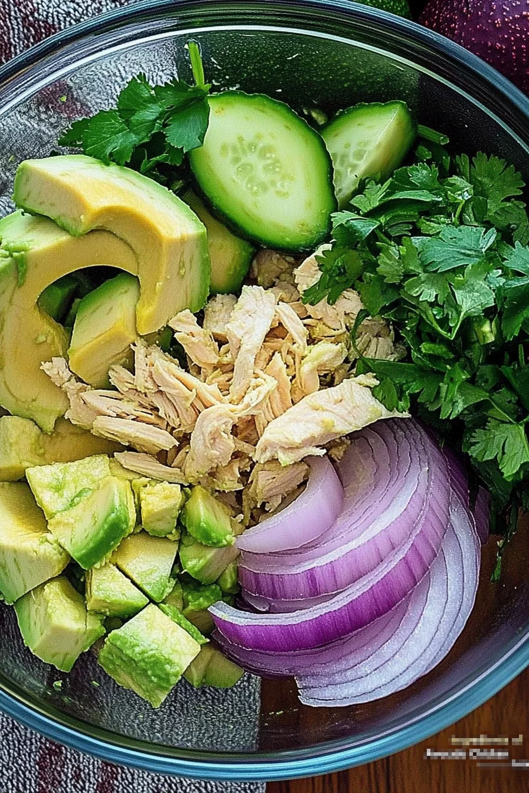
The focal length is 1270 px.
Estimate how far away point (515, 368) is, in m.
0.35
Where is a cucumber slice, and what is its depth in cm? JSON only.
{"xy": [265, 172], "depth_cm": 36.7}
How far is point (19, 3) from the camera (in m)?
0.43
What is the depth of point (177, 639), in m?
0.35
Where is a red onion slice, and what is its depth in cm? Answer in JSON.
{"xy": [415, 642], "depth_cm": 36.1}
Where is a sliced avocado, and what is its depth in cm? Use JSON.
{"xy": [131, 223], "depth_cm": 34.7}
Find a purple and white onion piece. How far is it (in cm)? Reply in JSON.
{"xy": [360, 530], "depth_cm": 36.1}
